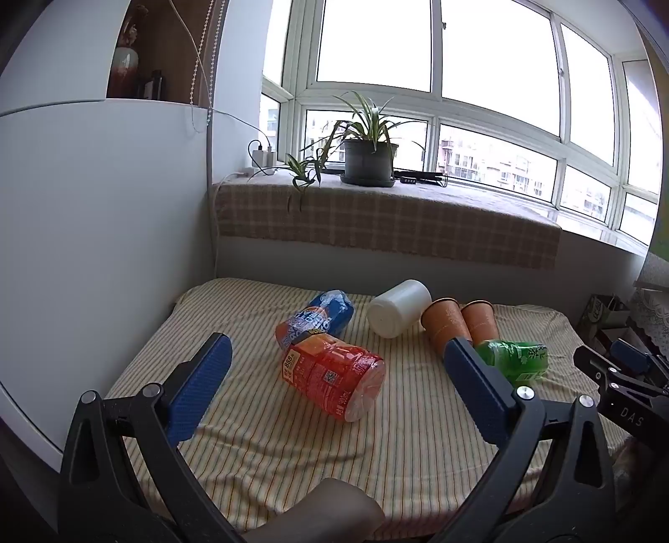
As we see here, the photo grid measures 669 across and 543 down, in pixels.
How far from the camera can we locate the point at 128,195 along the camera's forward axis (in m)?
0.322

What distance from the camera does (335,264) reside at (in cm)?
60.6

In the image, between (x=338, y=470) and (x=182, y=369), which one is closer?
(x=182, y=369)

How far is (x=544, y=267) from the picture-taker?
536 millimetres

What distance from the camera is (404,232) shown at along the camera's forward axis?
55.8 cm

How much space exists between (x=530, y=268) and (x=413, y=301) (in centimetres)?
43.4

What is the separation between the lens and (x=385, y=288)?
2.010 ft

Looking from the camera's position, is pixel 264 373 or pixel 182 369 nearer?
pixel 182 369

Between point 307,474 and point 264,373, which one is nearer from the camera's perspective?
point 307,474

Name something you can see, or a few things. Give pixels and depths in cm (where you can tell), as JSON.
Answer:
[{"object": "potted plant", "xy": [368, 155], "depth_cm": 59.0}, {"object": "white cup", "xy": [399, 308], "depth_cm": 36.7}, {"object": "blue-labelled bottle", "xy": [318, 320], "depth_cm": 34.3}, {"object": "striped table", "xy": [259, 451], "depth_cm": 20.7}, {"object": "orange bottle", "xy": [335, 376], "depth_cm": 23.3}, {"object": "white wall panel", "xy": [105, 234]}]

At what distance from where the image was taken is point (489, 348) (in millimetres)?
286

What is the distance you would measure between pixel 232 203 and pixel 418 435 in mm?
590

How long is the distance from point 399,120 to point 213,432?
135.6 cm

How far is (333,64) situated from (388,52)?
0.289 meters

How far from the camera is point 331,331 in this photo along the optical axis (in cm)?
35.4

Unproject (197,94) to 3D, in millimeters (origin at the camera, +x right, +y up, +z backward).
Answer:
(-323, 402, -443)

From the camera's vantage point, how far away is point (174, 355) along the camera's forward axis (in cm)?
31.1

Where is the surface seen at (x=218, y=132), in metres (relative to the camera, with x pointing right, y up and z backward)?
(-0.294, 0.335, -0.539)
